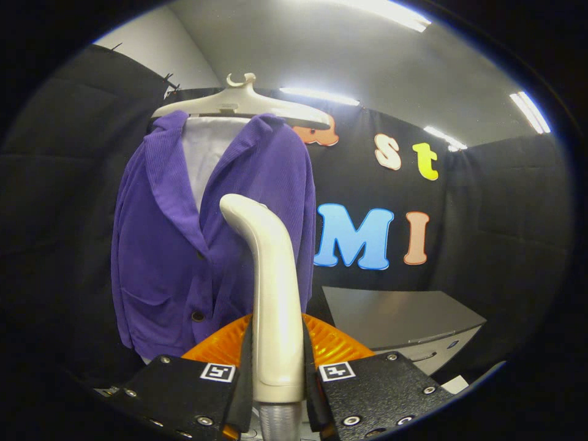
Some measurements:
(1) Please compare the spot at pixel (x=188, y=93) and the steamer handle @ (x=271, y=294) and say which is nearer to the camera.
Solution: the steamer handle @ (x=271, y=294)
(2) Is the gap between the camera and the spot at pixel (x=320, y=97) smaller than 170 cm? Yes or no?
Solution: yes
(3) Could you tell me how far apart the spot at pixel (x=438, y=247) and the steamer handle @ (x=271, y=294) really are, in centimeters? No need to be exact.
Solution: 114 cm
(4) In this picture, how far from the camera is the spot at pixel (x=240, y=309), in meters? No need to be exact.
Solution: 0.27 m
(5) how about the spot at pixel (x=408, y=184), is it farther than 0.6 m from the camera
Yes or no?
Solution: yes
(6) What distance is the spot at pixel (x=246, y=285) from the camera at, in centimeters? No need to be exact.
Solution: 28 cm
